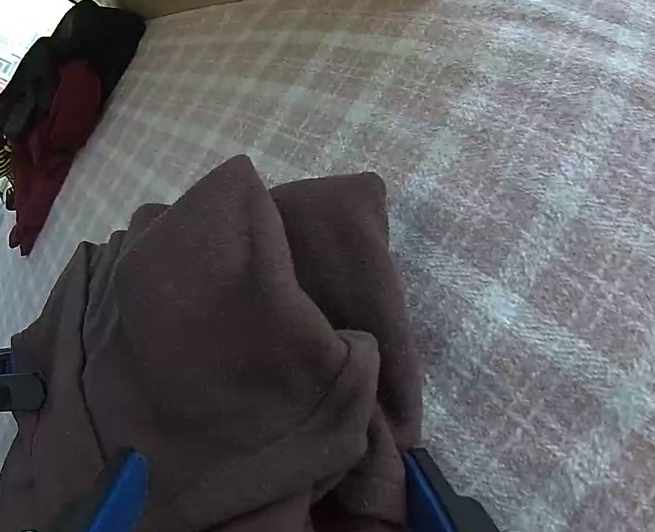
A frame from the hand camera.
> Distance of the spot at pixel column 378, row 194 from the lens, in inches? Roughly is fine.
5
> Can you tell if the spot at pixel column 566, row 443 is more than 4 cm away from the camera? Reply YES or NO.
YES
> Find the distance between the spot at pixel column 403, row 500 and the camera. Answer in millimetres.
104
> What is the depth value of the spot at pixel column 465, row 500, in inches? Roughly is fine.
3
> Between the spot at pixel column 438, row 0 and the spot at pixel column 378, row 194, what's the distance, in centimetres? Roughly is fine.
12
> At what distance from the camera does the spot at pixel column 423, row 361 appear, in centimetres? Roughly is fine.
13
